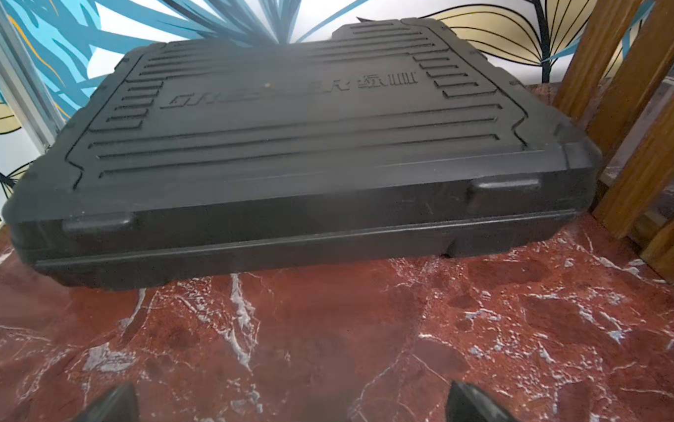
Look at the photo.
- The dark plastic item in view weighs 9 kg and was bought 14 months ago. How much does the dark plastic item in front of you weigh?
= 9 kg
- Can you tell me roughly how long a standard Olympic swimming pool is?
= 50 metres
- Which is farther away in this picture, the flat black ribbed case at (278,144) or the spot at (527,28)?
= spot at (527,28)
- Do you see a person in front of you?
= No, there is no person in view.
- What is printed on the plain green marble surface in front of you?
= The marble is reddish-brown, with no print visible.
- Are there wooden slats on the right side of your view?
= Yes, there are.
